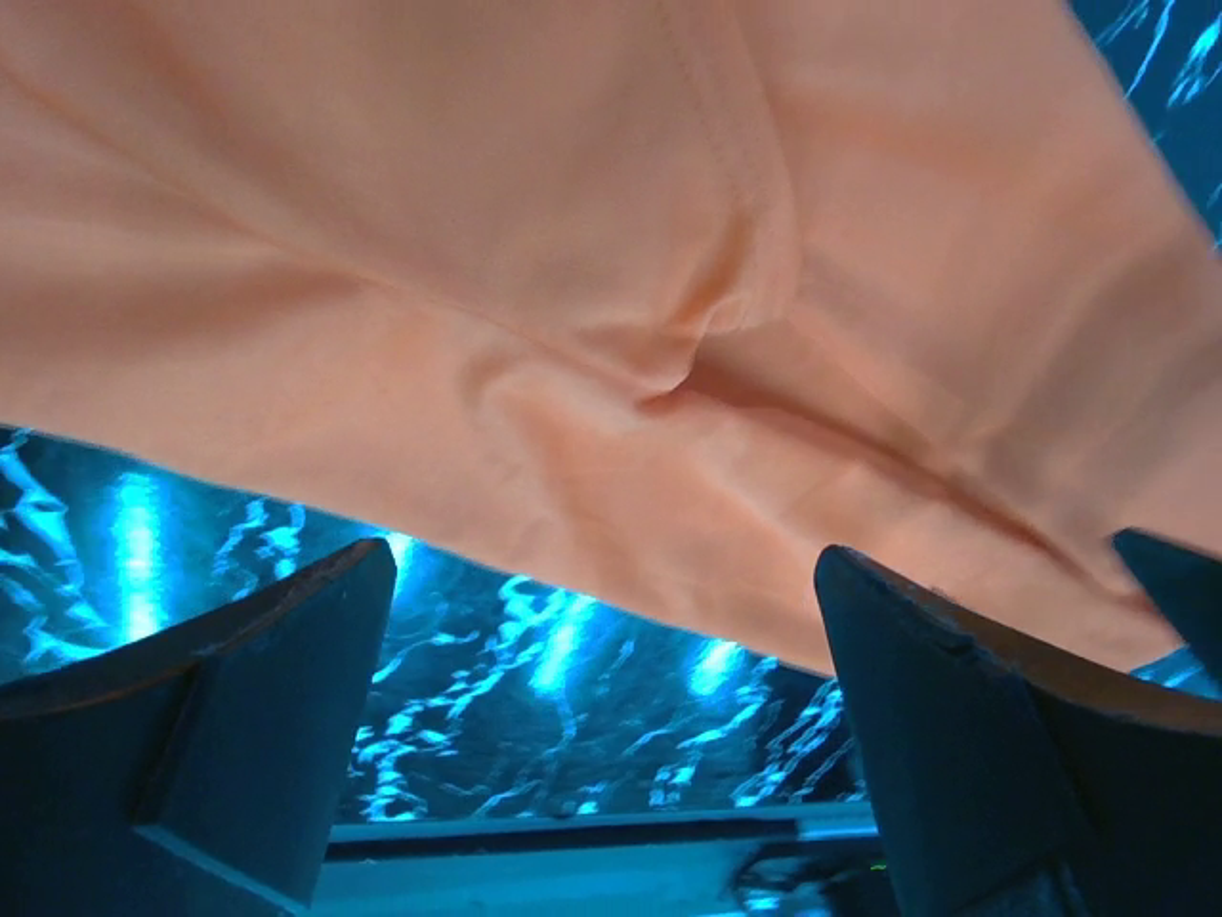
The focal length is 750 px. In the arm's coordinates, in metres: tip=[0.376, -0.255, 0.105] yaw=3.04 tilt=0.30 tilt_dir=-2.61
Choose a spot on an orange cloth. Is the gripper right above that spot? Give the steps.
Orange cloth: pixel (634, 304)
Where the gripper would land: (534, 347)
Gap right in the picture ≈ 0.029 m
Gap up in the picture ≈ 0.010 m
Picture right, in the arm's axes = (cos(yaw), sin(yaw)) = (cos(3.04), sin(3.04)) = (-0.995, 0.101)
Picture up, in the arm's axes = (-sin(yaw), cos(yaw)) = (-0.101, -0.995)
Move = gap right · picture right + gap up · picture up = 0.029 · (-0.995, 0.101) + 0.010 · (-0.101, -0.995) = (-0.030, -0.007) m
Target = tip + move = (0.376, -0.255) + (-0.030, -0.007) = (0.346, -0.262) m
Distance to move = √((-0.030)² + (-0.007)²) = 0.031 m
Lined up (within 0.02 m)? 0.031 ≥ 0.02, so no
